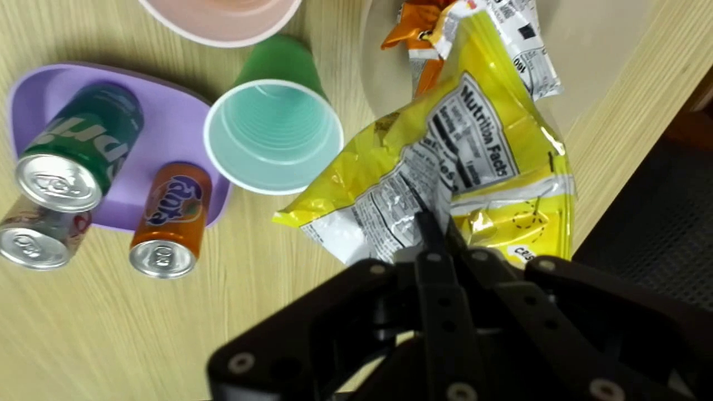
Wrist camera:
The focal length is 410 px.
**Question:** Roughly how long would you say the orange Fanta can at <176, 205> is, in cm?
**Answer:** Approximately 11.9 centimetres.

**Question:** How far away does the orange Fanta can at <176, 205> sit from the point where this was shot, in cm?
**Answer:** Its depth is about 37.3 centimetres.

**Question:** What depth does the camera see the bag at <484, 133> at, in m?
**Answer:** Somewhere near 0.149 metres.

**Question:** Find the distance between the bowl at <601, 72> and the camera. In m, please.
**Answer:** About 0.333 metres.

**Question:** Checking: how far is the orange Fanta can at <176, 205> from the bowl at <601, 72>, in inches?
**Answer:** approx 15.1 inches

